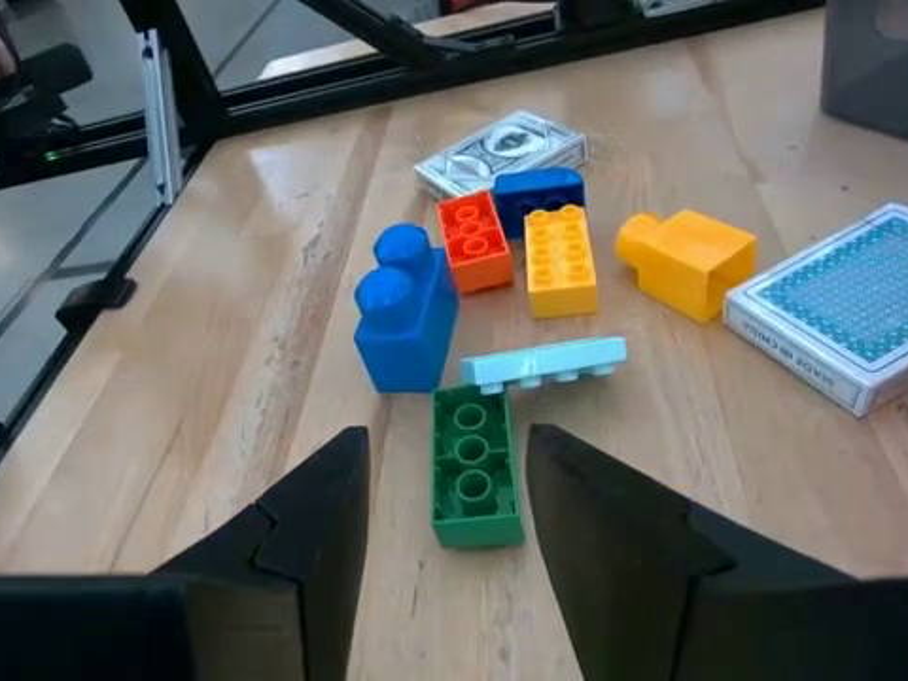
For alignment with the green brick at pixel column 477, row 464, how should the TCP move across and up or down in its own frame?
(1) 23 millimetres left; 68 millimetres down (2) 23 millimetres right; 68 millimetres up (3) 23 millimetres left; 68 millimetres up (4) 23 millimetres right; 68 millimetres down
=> (4)
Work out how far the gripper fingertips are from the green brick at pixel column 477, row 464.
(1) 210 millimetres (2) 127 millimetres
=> (2)
